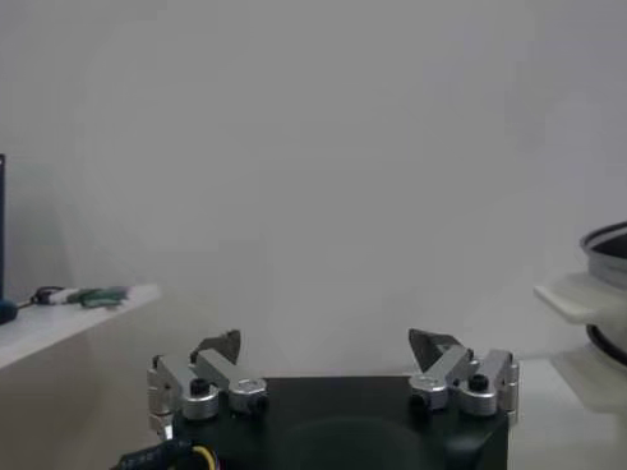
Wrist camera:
### Estimate the distance from the camera to the spot at column 133, row 77.
Options: 69.2 centimeters | 36.0 centimeters
69.2 centimeters

### i need the depth for the spot at column 267, row 299
Options: 176.3 centimeters | 280.1 centimeters | 69.8 centimeters | 110.9 centimeters
69.8 centimeters

### Work out whether the spot at column 134, row 180 or the spot at column 562, row 68 is the more distant one.
Options: the spot at column 134, row 180 | the spot at column 562, row 68
the spot at column 134, row 180

### How far into the scene is the spot at column 340, row 37, counting from the camera?
Options: 63.5 centimeters | 44.2 centimeters
63.5 centimeters

### Please determine how far apart the spot at column 287, row 238 and the spot at column 340, row 37 are.
Options: 31.7 centimeters | 19.8 centimeters
31.7 centimeters

